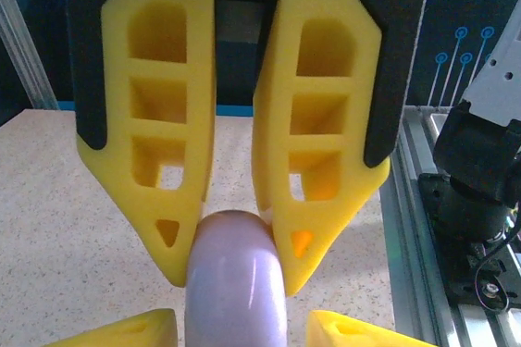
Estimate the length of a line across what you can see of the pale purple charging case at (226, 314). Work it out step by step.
Physical size ≈ 1.9 cm
Edges: (184, 314), (286, 314)
Size in pixels = 286 − 184 = 102 px
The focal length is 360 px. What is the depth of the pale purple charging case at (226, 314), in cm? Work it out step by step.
Depth = focal length × physical size ÷ size in pixels = 360 × 1.9 ÷ 102 = 6.7 cm
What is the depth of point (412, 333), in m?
0.33
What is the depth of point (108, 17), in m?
0.06
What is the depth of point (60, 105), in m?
0.81
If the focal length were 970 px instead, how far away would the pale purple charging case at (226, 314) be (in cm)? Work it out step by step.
Depth = focal length × physical size ÷ size in pixels = 970 × 1.9 ÷ 102 = 18.1 cm
